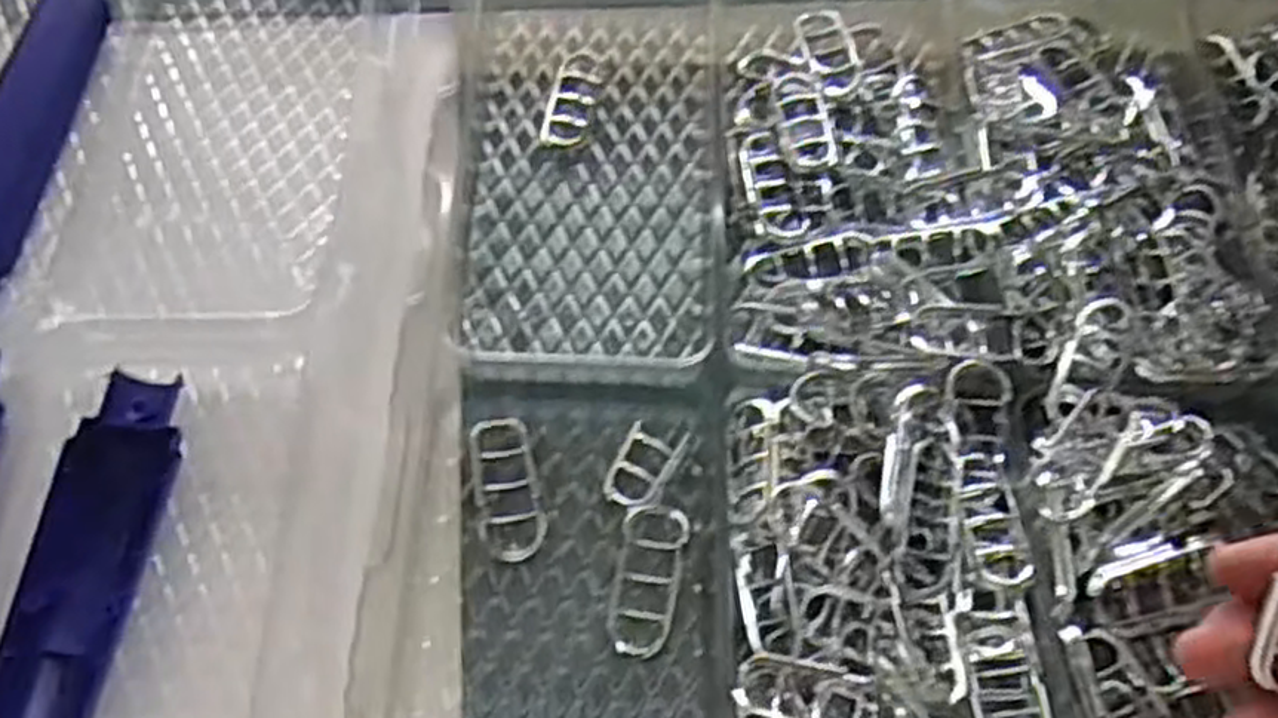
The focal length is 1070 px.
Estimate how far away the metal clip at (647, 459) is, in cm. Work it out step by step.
Edge pixels: (605, 498), (691, 430)
True size: about 4.0 cm
Size in the image = sqrt((691 - 605)^2 + (498 - 430)^2) = 110 px
Depth = focal length * true size / size in the image = 1070 * 4.0 / 110 = 38.9 cm
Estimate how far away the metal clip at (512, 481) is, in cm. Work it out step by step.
Edge pixels: (498, 418), (513, 564)
True size: about 5.2 cm
Size in the image = sqrt((513 - 498)^2 + (564 - 418)^2) = 147 px
Depth = focal length * true size / size in the image = 1070 * 5.2 / 147 = 37.9 cm
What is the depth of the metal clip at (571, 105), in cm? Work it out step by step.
Edge pixels: (585, 52), (559, 147)
True size: about 4.4 cm
Size in the image = sqrt((585 - 559)^2 + (147 - 52)^2) = 98 px
Depth = focal length * true size / size in the image = 1070 * 4.4 / 98 = 48.0 cm
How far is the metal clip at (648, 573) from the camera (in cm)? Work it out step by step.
Edge pixels: (661, 504), (629, 657)
True size: about 5.3 cm
Size in the image = sqrt((661 - 629)^2 + (657 - 504)^2) = 156 px
Depth = focal length * true size / size in the image = 1070 * 5.3 / 156 = 36.4 cm
